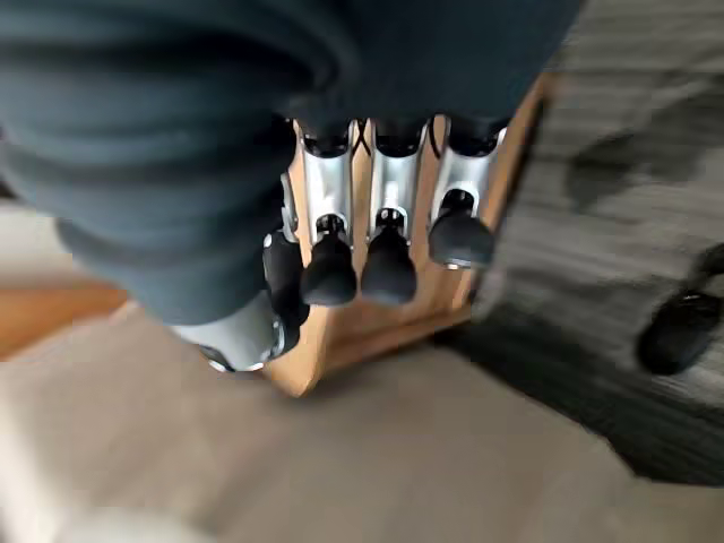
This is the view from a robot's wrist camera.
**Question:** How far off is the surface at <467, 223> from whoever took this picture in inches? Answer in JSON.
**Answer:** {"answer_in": 4.4}

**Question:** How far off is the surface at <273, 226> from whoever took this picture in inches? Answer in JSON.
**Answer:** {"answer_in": 3.4}

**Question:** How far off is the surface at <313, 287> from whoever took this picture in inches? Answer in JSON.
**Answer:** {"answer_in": 4.7}

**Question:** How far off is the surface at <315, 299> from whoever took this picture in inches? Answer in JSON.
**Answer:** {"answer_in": 4.8}

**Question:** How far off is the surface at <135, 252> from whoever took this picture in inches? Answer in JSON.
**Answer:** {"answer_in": 2.7}

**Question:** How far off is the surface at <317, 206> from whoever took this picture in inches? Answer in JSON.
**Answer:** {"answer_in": 5.2}

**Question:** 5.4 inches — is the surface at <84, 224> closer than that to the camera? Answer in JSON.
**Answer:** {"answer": true}

